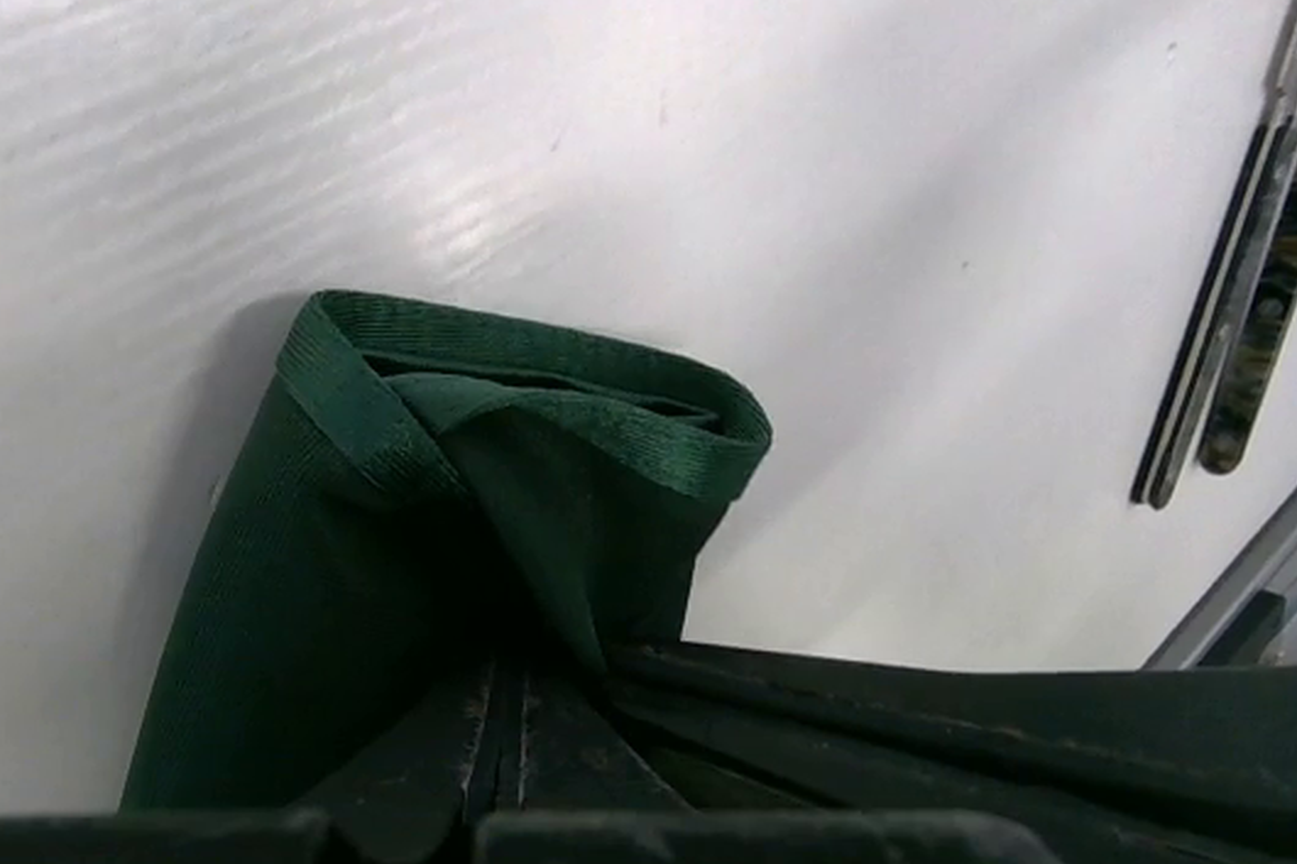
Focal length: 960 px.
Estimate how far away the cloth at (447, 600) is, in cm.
11.8
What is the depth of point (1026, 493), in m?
0.262
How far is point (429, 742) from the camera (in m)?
0.095
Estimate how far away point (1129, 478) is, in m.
0.304
